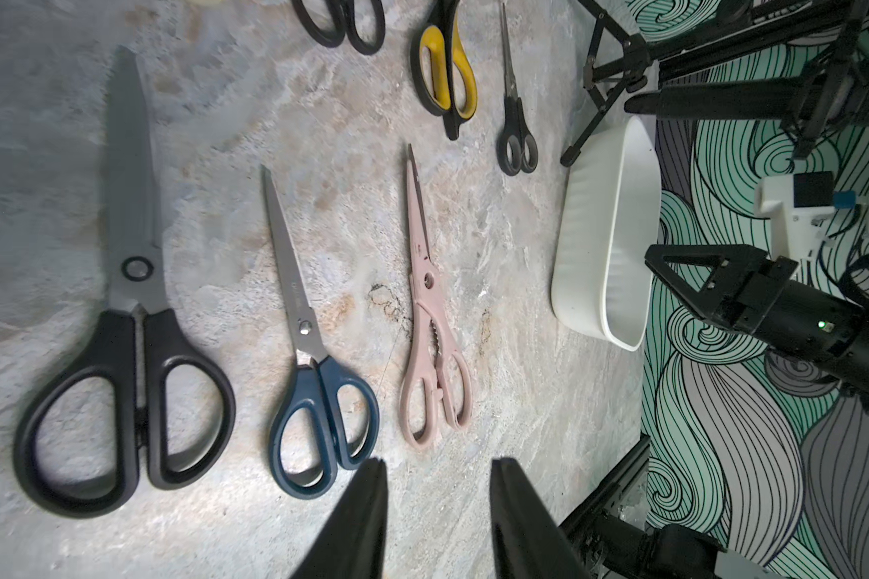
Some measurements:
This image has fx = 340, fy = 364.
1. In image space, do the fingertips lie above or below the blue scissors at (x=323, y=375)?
Below.
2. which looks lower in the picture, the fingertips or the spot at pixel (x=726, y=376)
The fingertips.
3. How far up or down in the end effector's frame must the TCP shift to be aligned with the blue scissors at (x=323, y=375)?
4.2 cm down.
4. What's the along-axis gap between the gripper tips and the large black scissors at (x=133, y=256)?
6.4 cm.
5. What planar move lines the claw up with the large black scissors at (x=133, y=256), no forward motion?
12.4 cm to the left and 3.6 cm up.
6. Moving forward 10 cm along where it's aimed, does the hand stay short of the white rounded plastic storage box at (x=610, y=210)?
Yes.
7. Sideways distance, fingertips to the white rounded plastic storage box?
17.8 cm to the right.
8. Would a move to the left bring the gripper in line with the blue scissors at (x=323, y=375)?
Yes.
